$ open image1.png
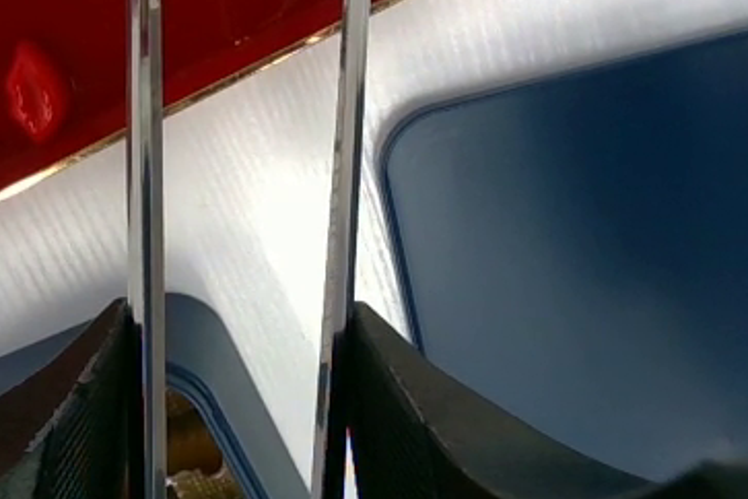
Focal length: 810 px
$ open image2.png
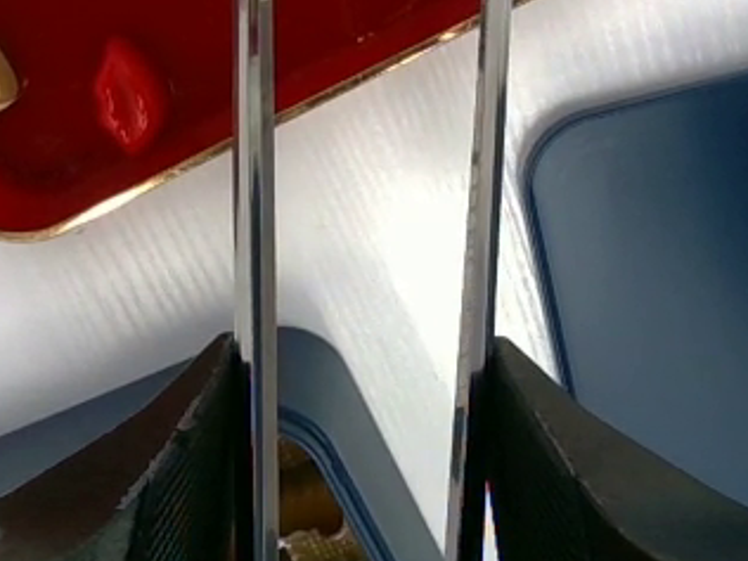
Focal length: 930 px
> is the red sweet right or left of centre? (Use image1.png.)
left
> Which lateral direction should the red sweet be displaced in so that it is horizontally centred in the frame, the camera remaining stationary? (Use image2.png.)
right
